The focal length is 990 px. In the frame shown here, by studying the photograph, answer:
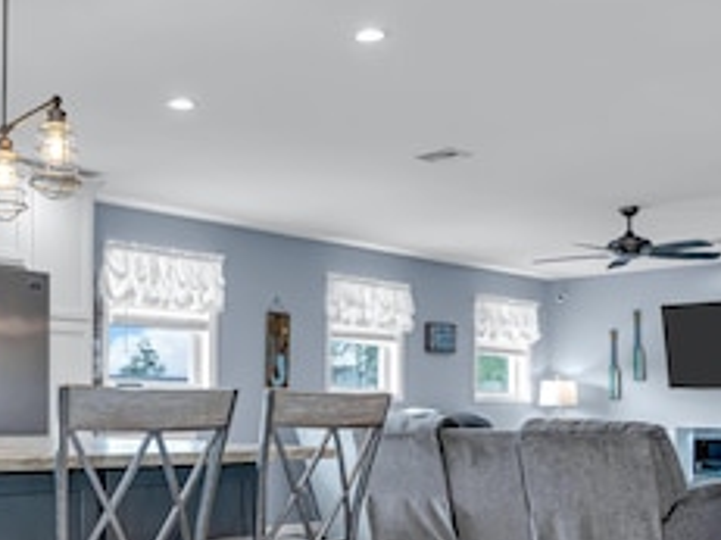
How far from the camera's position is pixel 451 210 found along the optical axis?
286 inches

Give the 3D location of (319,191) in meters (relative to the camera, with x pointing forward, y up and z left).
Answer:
(6.56, 0.48, 0.29)

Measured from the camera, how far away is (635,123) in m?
5.26

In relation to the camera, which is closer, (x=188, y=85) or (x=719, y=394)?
(x=188, y=85)

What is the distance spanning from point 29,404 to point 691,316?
665cm

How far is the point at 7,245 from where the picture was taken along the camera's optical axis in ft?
17.6

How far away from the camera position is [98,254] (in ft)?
21.5

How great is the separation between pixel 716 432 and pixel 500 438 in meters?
4.67

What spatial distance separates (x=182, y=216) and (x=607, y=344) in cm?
519

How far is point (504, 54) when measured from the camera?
4203 millimetres

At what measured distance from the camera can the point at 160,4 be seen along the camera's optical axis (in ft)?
11.6

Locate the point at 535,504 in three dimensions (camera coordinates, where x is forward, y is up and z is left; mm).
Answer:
(5489, -1295, -932)

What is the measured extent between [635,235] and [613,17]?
4207 millimetres

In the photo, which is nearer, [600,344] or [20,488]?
[20,488]

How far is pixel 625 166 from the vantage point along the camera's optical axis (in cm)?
613

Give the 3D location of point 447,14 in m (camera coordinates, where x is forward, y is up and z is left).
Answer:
(3.77, 0.89, -0.28)

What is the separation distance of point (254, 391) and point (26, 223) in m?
2.62

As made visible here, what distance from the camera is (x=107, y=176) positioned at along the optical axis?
237 inches

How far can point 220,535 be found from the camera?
2.76 m

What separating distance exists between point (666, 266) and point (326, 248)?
3573 millimetres

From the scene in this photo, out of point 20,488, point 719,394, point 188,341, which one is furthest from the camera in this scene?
point 719,394

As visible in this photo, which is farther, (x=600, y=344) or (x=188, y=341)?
(x=600, y=344)

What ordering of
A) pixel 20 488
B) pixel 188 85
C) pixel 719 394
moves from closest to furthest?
pixel 20 488
pixel 188 85
pixel 719 394
